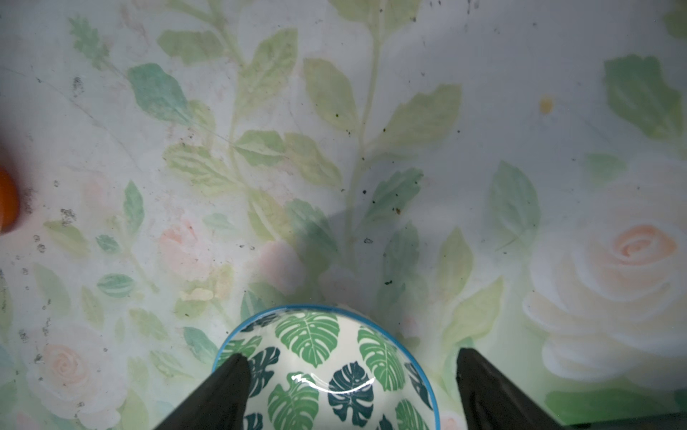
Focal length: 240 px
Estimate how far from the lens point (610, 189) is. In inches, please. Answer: Approx. 5.4 inches.
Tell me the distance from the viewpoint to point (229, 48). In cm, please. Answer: Approx. 15.6 centimeters.
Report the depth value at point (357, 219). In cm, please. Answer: Approx. 16.3 centimeters.
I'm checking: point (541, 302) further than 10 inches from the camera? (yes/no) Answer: No.
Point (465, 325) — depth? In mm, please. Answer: Approx. 164 millimeters.
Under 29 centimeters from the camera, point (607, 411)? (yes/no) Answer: Yes.
